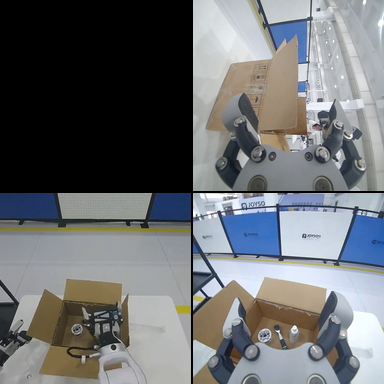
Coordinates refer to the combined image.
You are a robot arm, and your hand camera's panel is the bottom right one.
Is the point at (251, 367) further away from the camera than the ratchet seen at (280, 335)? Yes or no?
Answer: no
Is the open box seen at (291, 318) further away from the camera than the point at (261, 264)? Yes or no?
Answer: no
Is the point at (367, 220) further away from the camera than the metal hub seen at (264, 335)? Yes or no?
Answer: yes
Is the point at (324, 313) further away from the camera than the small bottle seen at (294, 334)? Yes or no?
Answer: no
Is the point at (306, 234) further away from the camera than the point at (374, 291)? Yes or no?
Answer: yes
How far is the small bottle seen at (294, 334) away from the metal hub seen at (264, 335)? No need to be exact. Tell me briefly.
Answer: Somewhere around 5 inches.
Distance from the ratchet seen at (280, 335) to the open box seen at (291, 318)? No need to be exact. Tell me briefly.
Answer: Around 4 inches.
